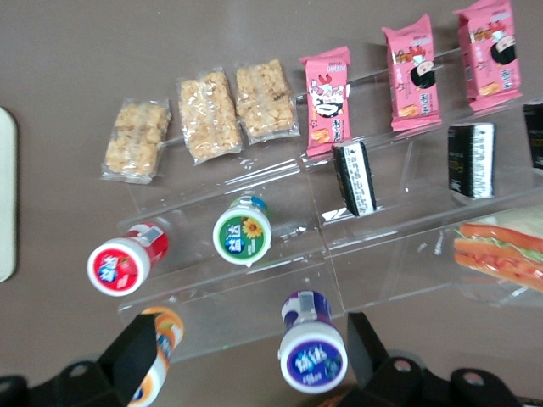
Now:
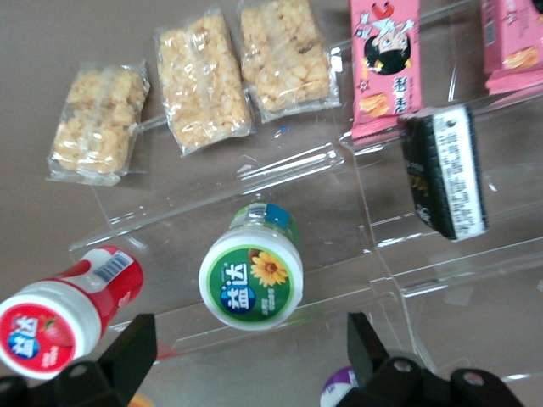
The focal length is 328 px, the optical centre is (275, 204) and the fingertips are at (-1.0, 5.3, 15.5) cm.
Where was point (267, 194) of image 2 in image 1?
[252, 191]
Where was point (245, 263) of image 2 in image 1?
[239, 224]
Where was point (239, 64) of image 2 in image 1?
[235, 105]
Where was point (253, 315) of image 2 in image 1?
[242, 255]
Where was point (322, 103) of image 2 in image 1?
[288, 133]
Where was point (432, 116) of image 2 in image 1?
[343, 147]
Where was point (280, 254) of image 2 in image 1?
[258, 220]
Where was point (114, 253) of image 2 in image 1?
[151, 226]
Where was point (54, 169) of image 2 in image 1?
[106, 171]
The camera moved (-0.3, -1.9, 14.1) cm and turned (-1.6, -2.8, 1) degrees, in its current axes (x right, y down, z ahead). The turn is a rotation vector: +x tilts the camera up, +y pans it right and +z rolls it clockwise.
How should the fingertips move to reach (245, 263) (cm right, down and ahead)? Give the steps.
Same point in image 1: (239, 224)
Lens distortion: small
Corrected for the turn = (239, 224) rotated by (1.6, 2.8, -1) degrees = (255, 215)
Parallax in y = 215 - 263 = -48 px
Pixels from centre = 215 - 204 = 11 px
Depth = (focal length * move down - pixels from centre * move ahead) / parallax = (328 * (-1.9) - 11 * 14.1) / (-48) = (-623.2 - 155.1) / (-48) = -778.3 / (-48) = 16.2 cm
Right of the camera = (x - centre x) * depth / focal length = (245 - 275) * 16.2 / 328 = -1.5 cm
Down from the camera = (y - centre y) * depth / focal length = (263 - 204) * 16.2 / 328 = 2.9 cm
From the fingertips = (right, down, depth) - fingertips = (-1.5, 2.9, 16.2) - (-1.0, 5.3, 15.5) = (-0.5, -2.4, 0.7) cm
Would closing now pinch that exact spot? no
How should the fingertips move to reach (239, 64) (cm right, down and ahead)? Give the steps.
Same point in image 1: (235, 105)
Lens distortion: small
Corrected for the turn = (235, 105) rotated by (1.6, 2.8, -1) degrees = (249, 96)
Parallax in y = 96 - 64 = 32 px
Pixels from centre = 96 - 204 = -108 px
Depth = (focal length * move down - pixels from centre * move ahead) / parallax = (328 * (-1.9) - (-108) * 14.1) / 32 = (-623.2 - (-1522.8)) / 32 = 899.6 / 32 = 28.1 cm
Right of the camera = (x - centre x) * depth / focal length = (239 - 275) * 28.1 / 328 = -3.1 cm
Down from the camera = (y - centre y) * depth / focal length = (64 - 204) * 28.1 / 328 = -12.0 cm
From the fingertips = (right, down, depth) - fingertips = (-3.1, -12.0, 28.1) - (-1.0, 5.3, 15.5) = (-2.1, -17.3, 12.6) cm
Would closing now pinch that exact spot? no
